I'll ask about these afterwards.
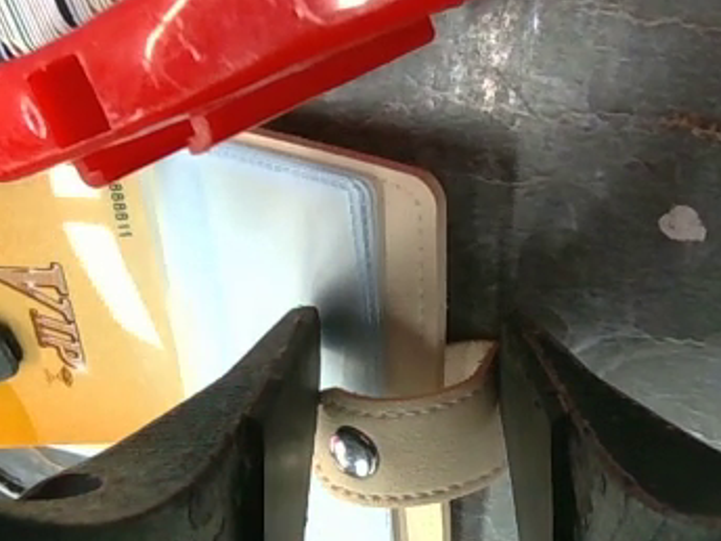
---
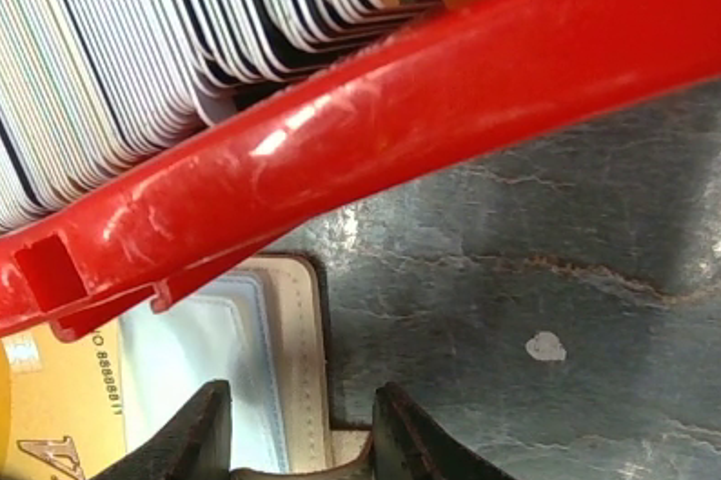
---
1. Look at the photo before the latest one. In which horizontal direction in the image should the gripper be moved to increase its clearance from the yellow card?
right
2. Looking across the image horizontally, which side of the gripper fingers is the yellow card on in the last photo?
left
